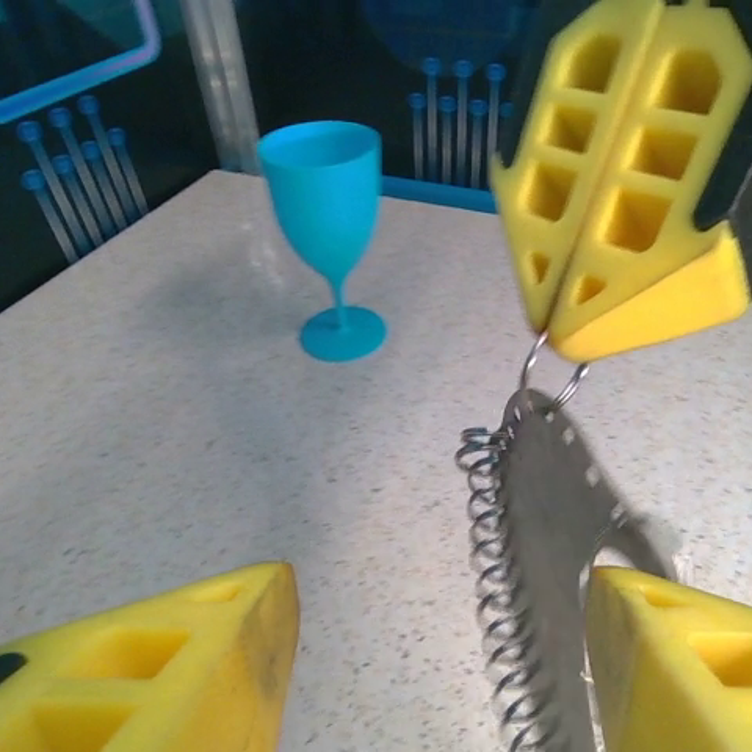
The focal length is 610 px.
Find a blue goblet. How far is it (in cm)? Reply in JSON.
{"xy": [323, 204], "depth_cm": 40.3}
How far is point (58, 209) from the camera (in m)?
0.603
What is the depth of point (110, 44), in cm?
61.6
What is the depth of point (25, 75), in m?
0.545
